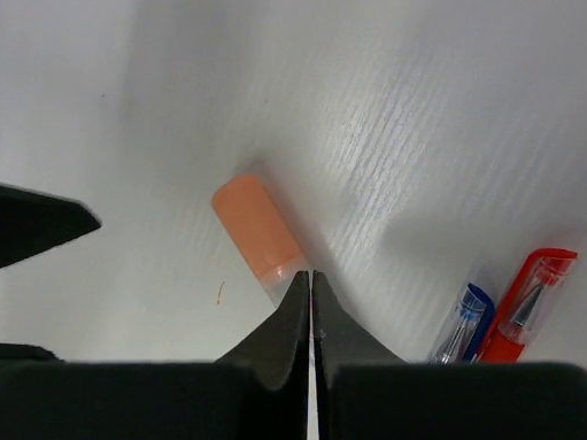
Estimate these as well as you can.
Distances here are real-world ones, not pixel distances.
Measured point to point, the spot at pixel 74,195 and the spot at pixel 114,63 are 8.0 centimetres apart.
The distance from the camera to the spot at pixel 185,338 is 23.9 centimetres.
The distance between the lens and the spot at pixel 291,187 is 18.8 centimetres.
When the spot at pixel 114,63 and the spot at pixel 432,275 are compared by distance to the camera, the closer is the spot at pixel 432,275.
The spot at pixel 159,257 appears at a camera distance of 23.5 centimetres.
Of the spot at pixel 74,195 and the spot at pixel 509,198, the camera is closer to the spot at pixel 509,198.
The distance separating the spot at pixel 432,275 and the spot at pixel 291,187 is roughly 6.7 centimetres.
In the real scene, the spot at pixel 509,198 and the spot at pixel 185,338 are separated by 17.3 centimetres, point to point.
